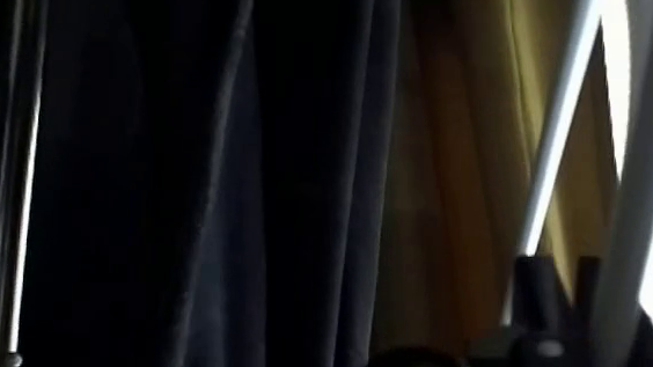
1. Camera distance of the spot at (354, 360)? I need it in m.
0.558 metres.
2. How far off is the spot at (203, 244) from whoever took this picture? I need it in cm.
48.0 centimetres.
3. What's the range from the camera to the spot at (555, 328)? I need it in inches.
5.2 inches.
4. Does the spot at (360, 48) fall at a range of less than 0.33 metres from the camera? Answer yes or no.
No.
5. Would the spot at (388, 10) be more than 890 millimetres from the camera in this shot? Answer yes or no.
No.
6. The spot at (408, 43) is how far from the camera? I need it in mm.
1080 millimetres.
